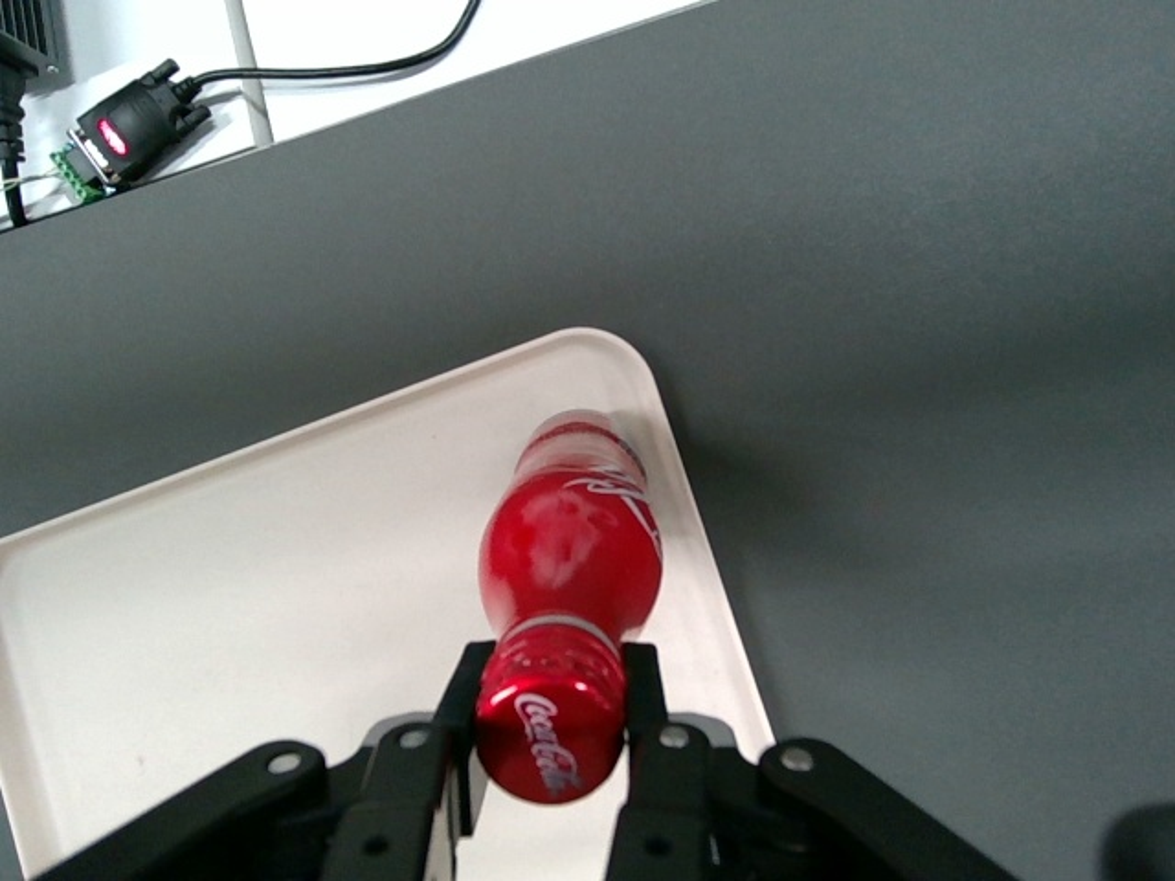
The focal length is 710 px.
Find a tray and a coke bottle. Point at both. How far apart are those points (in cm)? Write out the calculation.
Tray: at (276, 591), depth: about 33.5 cm
Coke bottle: at (570, 568), depth: about 15.6 cm
Difference across the image: about 15.3 cm
Depth difference = 33.5 - 15.6 = 17.9 cm
Straight-line distance = sqrt(difference across the image^2 + depth difference^2) = sqrt(15.3^2 + 17.9^2) = 23.5 cm
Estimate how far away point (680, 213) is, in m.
0.309
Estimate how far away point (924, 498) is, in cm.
29.5
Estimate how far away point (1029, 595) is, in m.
0.290
